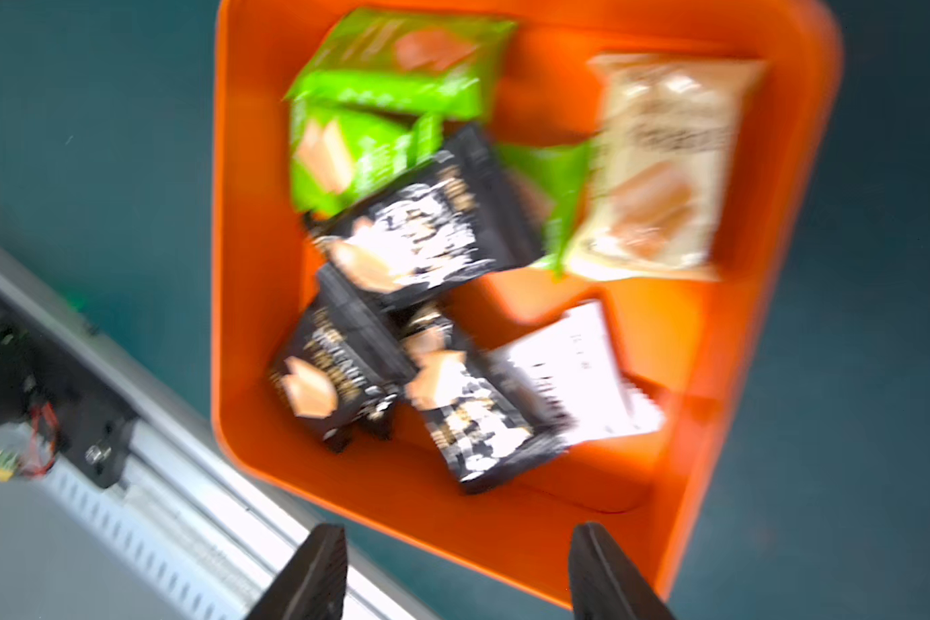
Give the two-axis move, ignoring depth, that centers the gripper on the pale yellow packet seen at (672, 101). Right: 0.078 metres; up: 0.077 metres
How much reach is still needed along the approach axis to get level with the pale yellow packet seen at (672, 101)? About 0.101 metres
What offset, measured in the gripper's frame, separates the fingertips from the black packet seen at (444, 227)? Right: 0.002 metres; up: 0.036 metres; forward: 0.102 metres
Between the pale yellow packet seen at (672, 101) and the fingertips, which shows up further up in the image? The pale yellow packet seen at (672, 101)
